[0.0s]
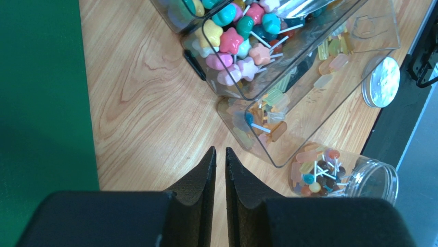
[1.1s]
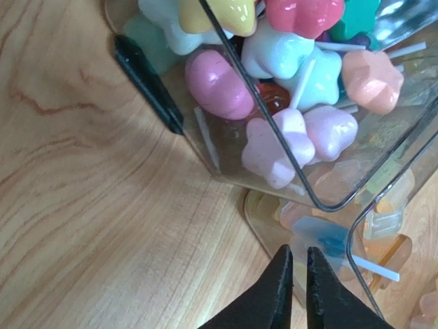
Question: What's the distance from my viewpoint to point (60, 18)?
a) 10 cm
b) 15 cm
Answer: b

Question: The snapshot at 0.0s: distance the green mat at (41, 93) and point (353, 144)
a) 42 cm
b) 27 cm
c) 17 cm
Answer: a

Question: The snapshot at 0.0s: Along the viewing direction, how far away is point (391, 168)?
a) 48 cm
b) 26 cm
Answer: b

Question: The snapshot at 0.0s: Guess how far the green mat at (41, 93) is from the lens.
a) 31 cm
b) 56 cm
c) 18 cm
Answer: c

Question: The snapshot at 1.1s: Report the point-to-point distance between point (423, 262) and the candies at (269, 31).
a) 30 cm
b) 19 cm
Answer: b

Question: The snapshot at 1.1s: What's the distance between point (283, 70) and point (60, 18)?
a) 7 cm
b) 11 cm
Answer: a

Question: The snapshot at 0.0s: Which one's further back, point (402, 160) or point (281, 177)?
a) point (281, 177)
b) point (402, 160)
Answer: b

